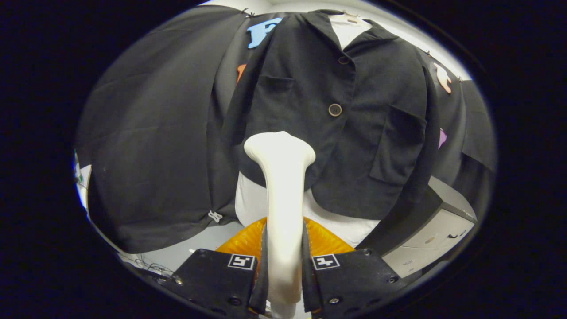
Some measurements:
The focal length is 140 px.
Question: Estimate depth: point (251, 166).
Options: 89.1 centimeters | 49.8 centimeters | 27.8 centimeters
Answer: 27.8 centimeters

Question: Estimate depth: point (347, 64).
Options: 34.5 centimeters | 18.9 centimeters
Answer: 18.9 centimeters

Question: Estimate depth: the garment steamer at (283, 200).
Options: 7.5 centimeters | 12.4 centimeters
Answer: 12.4 centimeters

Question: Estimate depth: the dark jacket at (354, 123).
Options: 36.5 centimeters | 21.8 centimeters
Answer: 21.8 centimeters

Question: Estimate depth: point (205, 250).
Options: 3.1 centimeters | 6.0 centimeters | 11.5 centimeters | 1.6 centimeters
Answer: 6.0 centimeters

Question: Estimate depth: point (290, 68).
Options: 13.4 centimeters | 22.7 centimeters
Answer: 22.7 centimeters

